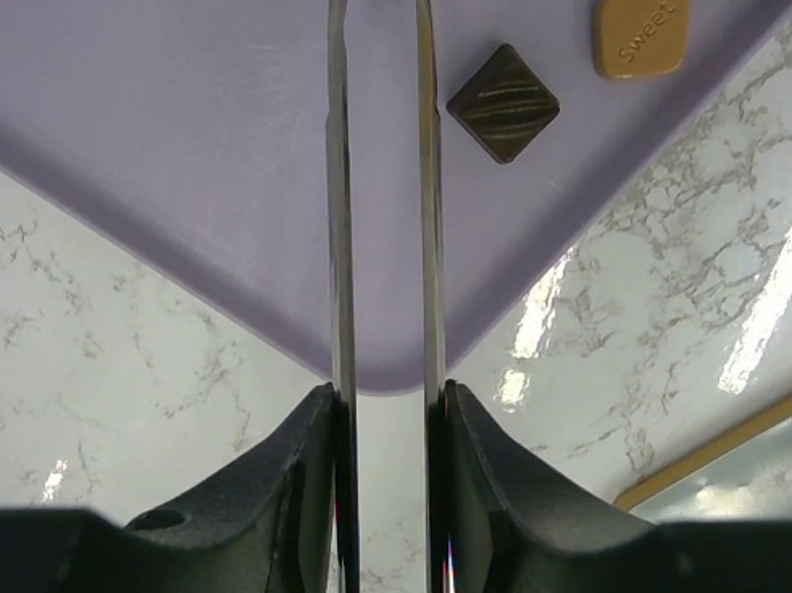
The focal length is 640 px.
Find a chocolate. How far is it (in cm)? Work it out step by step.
Pixel: (504, 105)
Edge pixels: (474, 74), (536, 136)
Size in the image = √((536 − 474)² + (136 − 74)²) = 88 px
Physical size ≈ 2.7 cm
Depth = focal length × physical size / size in the image = 640 × 2.7 / 88 = 19.6 cm
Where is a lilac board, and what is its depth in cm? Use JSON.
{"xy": [137, 73], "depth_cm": 19.9}
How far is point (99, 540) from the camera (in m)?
0.037
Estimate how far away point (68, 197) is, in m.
0.213
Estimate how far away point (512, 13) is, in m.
0.189
